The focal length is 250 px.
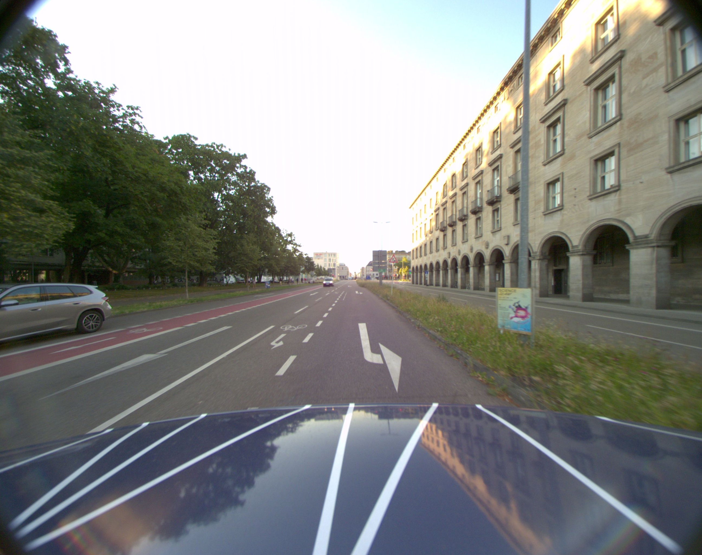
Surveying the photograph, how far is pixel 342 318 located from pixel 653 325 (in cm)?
1191

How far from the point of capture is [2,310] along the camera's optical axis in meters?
5.81

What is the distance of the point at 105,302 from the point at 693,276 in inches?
1063

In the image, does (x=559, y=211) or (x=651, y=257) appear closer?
(x=651, y=257)

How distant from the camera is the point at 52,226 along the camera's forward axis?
9.37 metres

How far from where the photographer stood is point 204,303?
58.8ft

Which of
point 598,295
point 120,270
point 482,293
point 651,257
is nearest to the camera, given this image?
point 651,257

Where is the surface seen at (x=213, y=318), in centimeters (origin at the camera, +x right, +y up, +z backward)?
(-620, -169, -1102)

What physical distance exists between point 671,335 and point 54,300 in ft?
62.8

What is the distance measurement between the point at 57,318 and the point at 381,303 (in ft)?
42.0

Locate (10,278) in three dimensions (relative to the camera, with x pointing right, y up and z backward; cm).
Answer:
(-6006, 30, -4330)

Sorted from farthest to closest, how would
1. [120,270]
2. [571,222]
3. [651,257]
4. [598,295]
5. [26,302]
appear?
1. [120,270]
2. [598,295]
3. [571,222]
4. [651,257]
5. [26,302]

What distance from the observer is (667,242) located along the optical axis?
14.4 metres

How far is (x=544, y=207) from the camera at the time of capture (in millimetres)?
18976

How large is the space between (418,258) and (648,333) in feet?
163

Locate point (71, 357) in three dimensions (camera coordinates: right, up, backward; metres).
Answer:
(-6.43, -1.77, -5.65)

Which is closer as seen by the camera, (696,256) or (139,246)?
(696,256)

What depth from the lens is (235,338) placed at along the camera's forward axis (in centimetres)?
713

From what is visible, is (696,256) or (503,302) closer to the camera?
(503,302)

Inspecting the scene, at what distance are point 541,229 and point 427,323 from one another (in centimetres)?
1792

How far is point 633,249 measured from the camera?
12.9m

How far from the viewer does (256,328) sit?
28.2 ft

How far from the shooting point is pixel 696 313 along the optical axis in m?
11.2
